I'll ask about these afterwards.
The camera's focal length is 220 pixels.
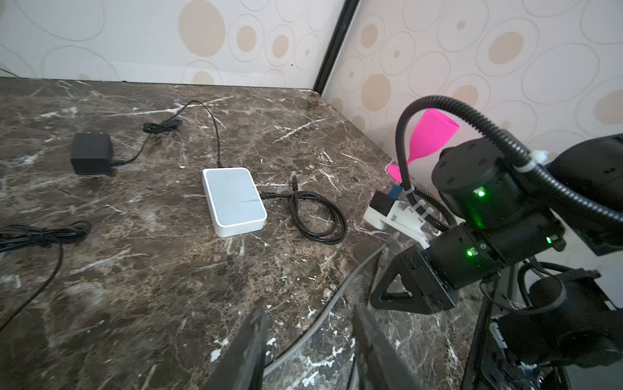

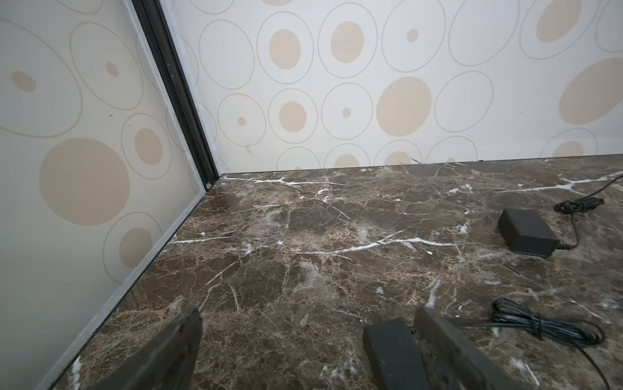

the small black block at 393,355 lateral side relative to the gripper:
right
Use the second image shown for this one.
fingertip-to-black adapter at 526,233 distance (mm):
283
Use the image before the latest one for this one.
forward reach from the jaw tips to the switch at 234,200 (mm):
215
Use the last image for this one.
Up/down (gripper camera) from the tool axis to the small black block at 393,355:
down
